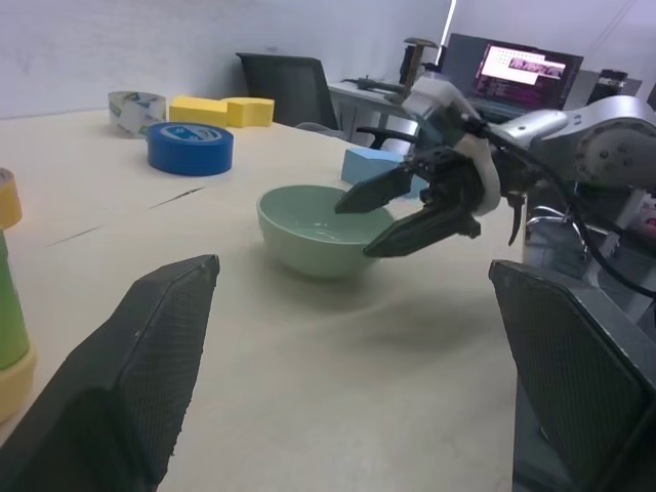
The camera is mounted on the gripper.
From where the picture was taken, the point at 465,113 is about 11.3 inches away.
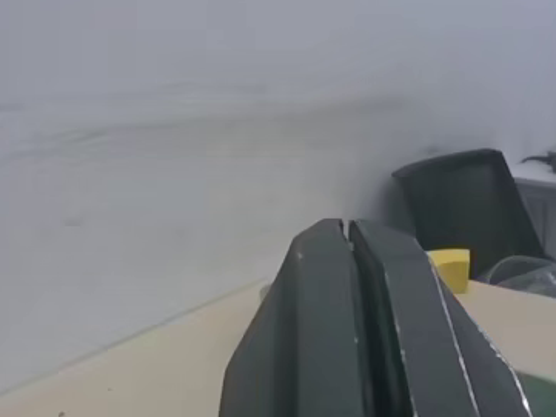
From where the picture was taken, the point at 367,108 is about 36.4 inches away.
